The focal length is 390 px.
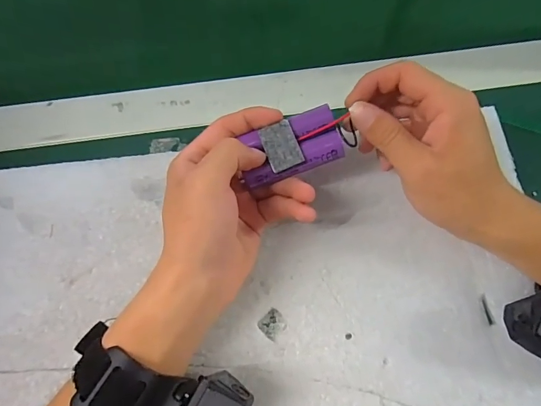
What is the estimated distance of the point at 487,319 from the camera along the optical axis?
25.6 cm

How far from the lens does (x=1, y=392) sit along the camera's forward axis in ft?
0.828

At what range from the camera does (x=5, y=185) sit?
296 millimetres

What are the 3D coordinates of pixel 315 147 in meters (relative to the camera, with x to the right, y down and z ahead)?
(0.028, -0.035, 0.245)

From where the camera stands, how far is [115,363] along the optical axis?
202 millimetres

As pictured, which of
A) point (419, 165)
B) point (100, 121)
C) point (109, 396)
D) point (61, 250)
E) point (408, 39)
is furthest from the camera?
point (408, 39)

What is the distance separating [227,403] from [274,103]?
0.225m

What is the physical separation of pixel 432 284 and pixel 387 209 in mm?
61

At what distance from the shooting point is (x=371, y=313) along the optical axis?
0.857ft

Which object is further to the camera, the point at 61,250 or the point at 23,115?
the point at 23,115

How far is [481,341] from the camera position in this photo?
9.84 inches

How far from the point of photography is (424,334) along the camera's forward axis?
0.254 m

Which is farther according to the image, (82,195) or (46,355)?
(82,195)

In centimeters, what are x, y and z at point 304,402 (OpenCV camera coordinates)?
(2.1, 12.5, 24.4)

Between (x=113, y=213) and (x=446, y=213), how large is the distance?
22.6cm

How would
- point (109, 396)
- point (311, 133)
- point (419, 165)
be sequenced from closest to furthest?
point (109, 396), point (419, 165), point (311, 133)

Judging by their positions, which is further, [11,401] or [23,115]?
[23,115]

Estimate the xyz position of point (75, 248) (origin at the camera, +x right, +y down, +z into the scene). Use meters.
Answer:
(-0.137, 0.032, 0.280)

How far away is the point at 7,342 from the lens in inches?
10.34

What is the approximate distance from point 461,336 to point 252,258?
5.79 inches

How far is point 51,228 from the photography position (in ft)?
0.932

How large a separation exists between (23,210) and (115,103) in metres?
0.108

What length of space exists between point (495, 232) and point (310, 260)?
117 millimetres
